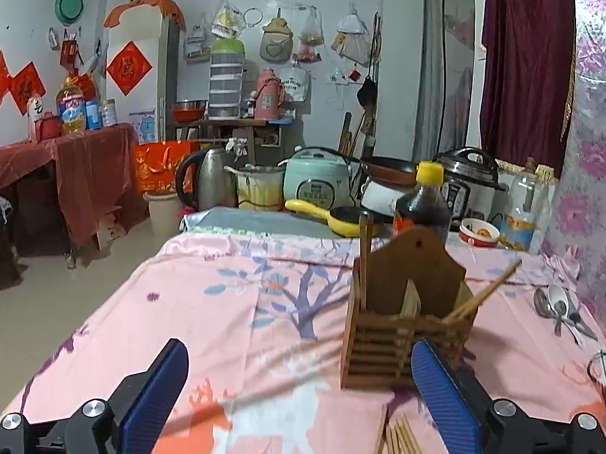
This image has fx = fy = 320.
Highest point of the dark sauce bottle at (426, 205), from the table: 256mm.
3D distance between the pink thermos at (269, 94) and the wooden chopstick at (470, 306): 2050mm.
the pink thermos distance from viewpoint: 1975mm.
